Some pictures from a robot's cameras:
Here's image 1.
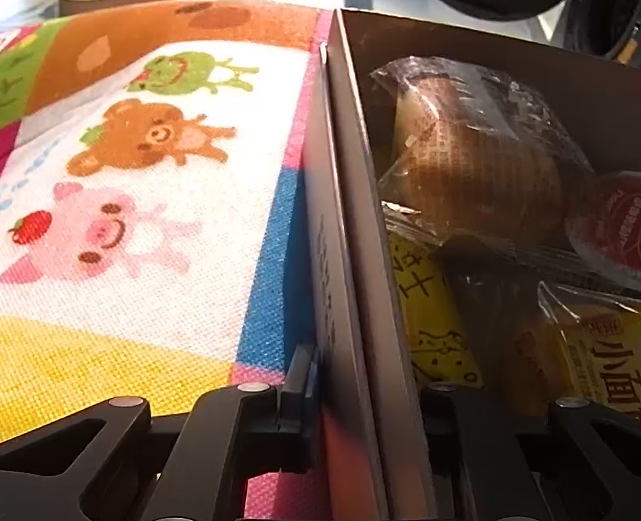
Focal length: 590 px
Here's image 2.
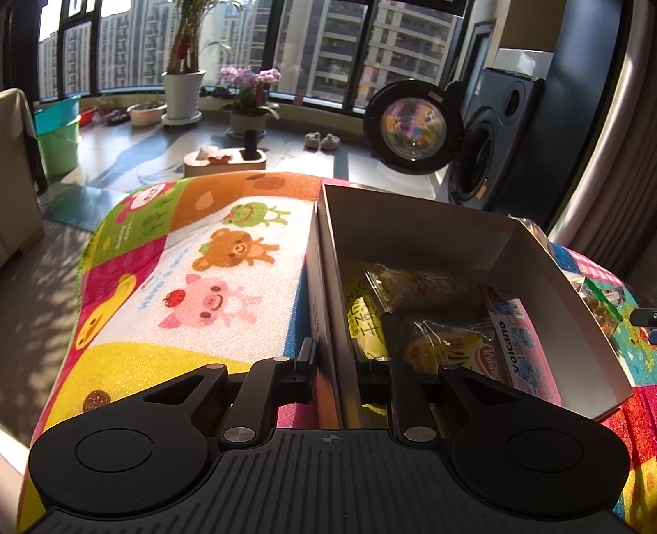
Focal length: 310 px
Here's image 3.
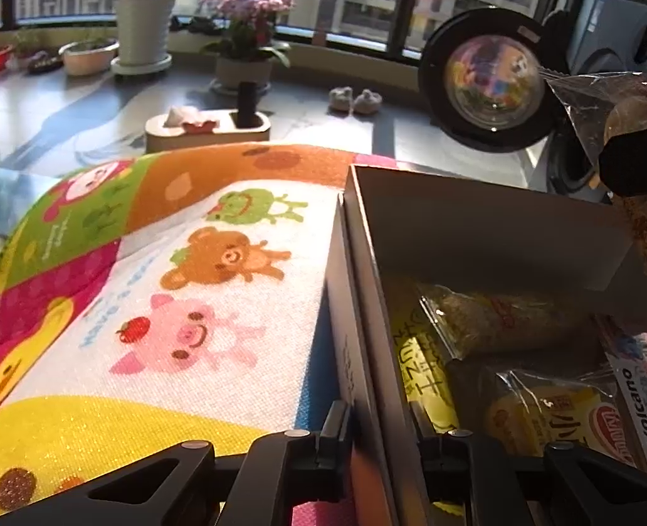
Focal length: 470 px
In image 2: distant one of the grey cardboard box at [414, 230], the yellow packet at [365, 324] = grey cardboard box
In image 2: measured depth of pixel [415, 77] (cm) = 192.3
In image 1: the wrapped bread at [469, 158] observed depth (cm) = 16.6
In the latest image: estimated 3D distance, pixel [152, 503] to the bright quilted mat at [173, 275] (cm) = 19.4
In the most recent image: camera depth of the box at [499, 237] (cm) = 24.2
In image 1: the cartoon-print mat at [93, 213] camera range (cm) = 20.6
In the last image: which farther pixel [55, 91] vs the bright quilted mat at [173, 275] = pixel [55, 91]
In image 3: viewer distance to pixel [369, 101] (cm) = 199.0
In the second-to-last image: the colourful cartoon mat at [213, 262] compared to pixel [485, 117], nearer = colourful cartoon mat at [213, 262]
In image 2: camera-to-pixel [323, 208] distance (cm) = 18.6
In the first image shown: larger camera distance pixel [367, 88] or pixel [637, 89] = pixel [637, 89]
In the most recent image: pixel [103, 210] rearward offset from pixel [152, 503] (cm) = 34.6
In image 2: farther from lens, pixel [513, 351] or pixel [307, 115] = pixel [307, 115]
